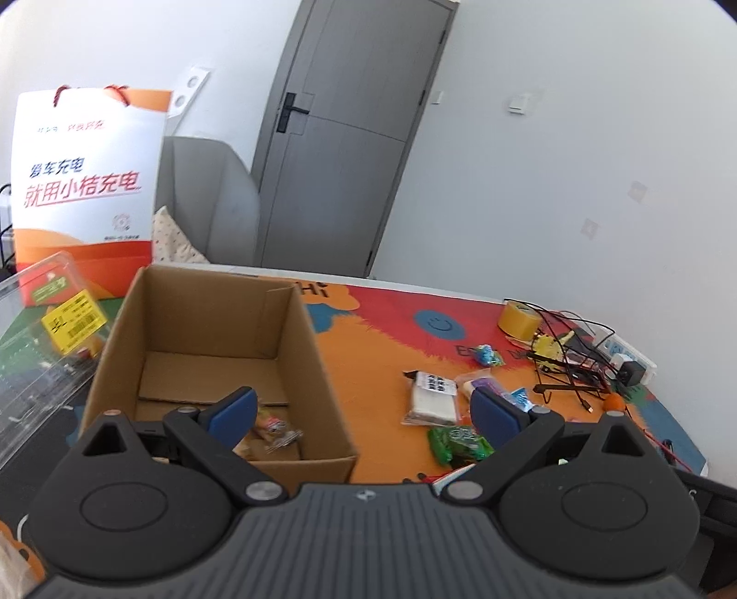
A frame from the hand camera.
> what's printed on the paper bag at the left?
It has Chinese text in dark blue and red on a white background, with orange areas at the top and bottom.
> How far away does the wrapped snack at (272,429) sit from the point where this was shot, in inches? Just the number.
9.9
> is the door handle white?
No, it's black.
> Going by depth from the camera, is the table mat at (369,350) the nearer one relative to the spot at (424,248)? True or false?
True.
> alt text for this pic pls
A robot gripper's view of a colourful tabletop with an open cardboard box, small packaged items and a tangle of cables, in front of a grey door.
